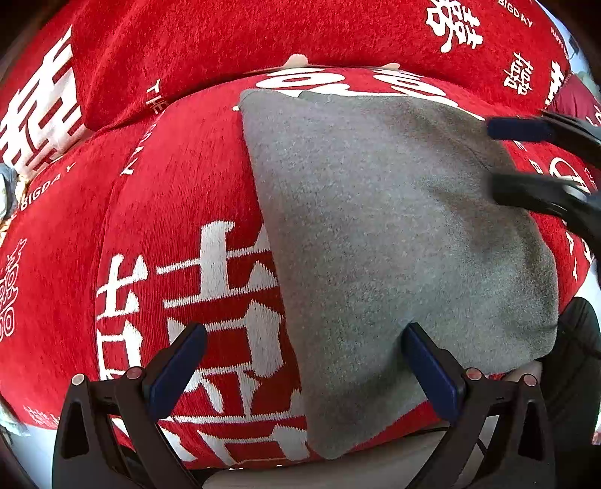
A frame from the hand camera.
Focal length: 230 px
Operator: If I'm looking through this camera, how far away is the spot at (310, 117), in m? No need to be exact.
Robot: 0.14 m
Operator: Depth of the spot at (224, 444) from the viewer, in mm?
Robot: 120 mm
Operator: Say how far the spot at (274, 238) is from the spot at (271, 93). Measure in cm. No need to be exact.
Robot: 15 cm
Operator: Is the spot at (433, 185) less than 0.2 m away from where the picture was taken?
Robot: yes
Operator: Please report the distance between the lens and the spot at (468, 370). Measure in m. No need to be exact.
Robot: 0.06 m
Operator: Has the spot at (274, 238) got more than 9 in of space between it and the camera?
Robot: no
